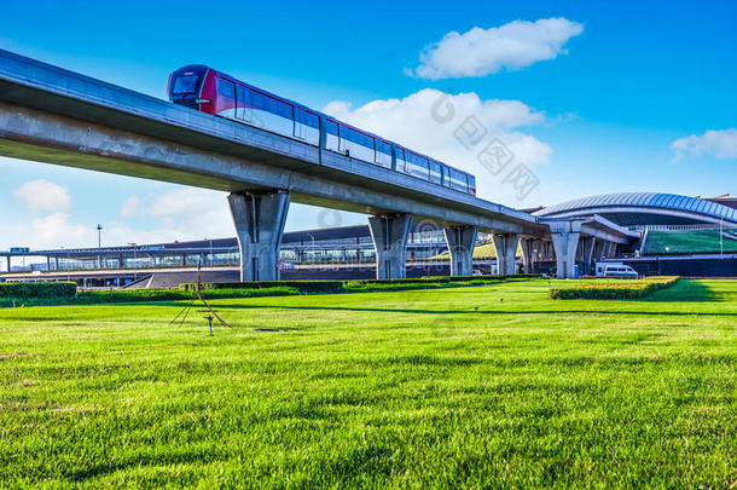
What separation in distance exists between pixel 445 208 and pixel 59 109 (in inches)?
1700

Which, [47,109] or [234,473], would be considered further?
[47,109]

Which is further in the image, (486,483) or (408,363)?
(408,363)

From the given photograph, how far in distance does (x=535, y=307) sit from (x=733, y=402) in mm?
16118

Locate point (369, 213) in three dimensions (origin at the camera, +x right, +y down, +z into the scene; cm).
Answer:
(6, -334, 5566)

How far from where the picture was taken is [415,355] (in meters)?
8.16

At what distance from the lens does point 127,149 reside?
29.0 metres

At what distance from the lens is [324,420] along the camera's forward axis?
4.89 m

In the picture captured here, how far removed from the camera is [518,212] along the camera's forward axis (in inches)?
2911

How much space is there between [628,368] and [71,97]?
2470 centimetres

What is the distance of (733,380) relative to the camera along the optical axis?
6.51m

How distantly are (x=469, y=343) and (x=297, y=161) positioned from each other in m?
28.7

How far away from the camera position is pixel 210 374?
6.95m

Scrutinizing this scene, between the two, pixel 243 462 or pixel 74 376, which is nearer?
pixel 243 462

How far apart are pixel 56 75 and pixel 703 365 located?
25.6 m

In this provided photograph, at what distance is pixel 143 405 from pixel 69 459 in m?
1.32

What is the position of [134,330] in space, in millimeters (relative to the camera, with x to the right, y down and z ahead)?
(-5579, 2047, 12500)

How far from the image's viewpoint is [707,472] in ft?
12.5

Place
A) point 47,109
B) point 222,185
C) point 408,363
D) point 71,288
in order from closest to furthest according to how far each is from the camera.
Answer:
1. point 408,363
2. point 47,109
3. point 71,288
4. point 222,185

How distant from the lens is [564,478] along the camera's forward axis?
12.2 ft

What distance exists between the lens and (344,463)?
3.93 metres

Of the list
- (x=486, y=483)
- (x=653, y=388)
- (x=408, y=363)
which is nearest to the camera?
(x=486, y=483)

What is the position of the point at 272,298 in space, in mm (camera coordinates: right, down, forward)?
(-5713, 3162, 31156)
